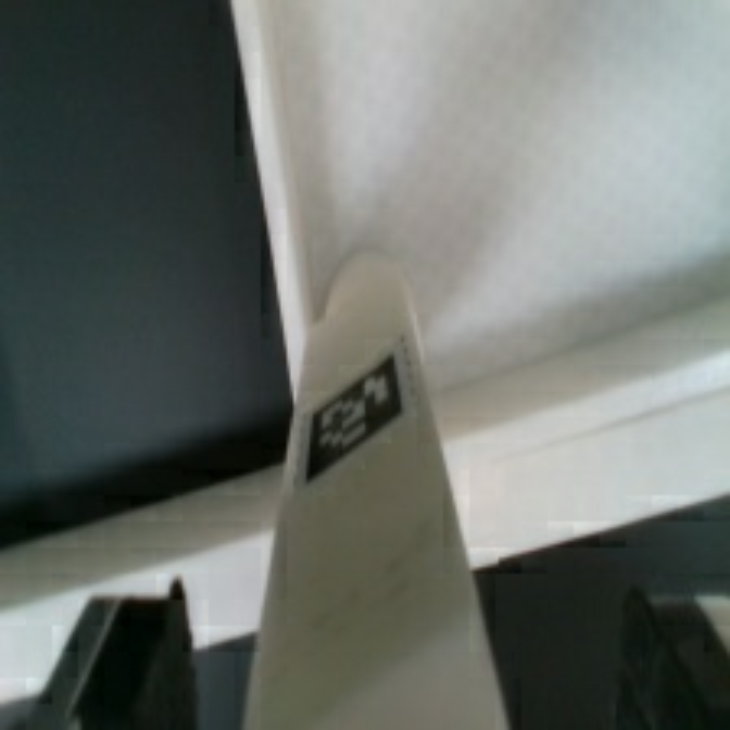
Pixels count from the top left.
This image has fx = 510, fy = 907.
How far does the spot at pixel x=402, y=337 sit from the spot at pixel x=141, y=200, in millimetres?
106

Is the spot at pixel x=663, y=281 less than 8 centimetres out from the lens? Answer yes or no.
no

